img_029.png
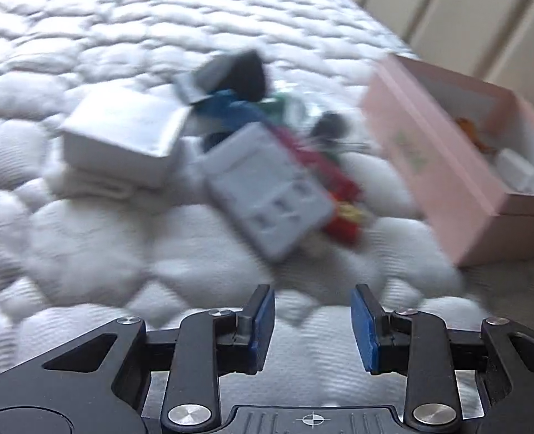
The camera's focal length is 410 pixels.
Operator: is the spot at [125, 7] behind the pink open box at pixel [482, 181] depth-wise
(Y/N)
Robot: Y.
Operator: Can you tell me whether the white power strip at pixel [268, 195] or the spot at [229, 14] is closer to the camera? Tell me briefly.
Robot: Closer: the white power strip at pixel [268, 195]
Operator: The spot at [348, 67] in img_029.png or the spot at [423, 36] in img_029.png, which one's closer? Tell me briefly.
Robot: That's the spot at [348, 67] in img_029.png.
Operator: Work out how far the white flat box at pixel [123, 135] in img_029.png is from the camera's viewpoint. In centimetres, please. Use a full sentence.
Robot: The white flat box at pixel [123, 135] in img_029.png sits about 22.7 cm away.
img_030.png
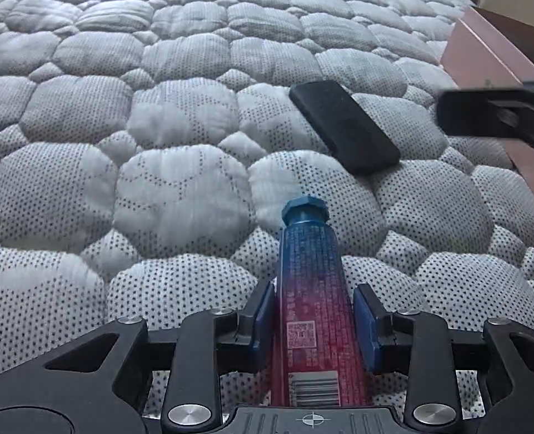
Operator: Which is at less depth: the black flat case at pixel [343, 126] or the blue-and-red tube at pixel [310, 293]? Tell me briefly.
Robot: The blue-and-red tube is in front.
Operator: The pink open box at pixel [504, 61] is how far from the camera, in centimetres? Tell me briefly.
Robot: Looks like 26.3 cm.
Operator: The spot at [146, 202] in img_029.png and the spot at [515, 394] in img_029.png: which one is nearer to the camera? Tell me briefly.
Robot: The spot at [515, 394] in img_029.png, it seems.
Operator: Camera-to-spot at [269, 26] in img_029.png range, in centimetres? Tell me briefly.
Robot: Roughly 49.8 cm.
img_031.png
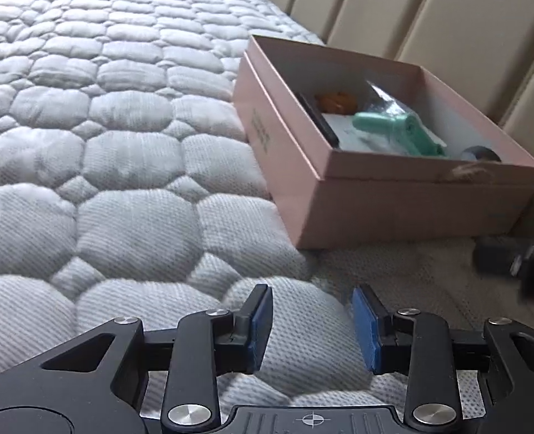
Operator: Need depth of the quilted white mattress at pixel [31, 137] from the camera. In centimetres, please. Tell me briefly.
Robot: 25.7 cm or so.
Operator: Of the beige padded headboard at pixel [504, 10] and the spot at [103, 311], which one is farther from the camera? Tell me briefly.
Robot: That's the beige padded headboard at pixel [504, 10].
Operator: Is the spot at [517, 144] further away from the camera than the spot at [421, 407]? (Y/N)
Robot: Y.
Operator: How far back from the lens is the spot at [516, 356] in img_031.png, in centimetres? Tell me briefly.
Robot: I'd say 7.2 cm.
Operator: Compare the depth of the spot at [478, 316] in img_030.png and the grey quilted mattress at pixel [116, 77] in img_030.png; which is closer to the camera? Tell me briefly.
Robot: Pretty sure it's the spot at [478, 316] in img_030.png.
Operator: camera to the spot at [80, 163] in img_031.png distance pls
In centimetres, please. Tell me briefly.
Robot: I'd estimate 25.5 cm.
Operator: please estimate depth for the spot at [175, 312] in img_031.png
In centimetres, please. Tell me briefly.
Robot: Its depth is about 18.6 cm.
